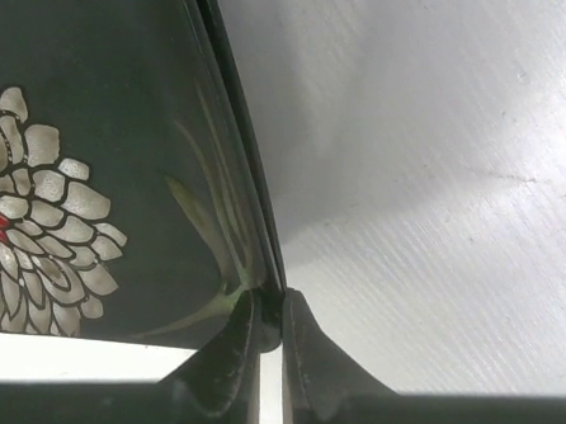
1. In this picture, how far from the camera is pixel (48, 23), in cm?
14.8 cm
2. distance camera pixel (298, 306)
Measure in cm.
12.6 cm
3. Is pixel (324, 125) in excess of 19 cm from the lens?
Nope
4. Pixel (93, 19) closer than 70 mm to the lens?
Nope
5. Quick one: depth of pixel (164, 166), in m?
0.160 m
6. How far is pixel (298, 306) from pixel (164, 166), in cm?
6.7 cm
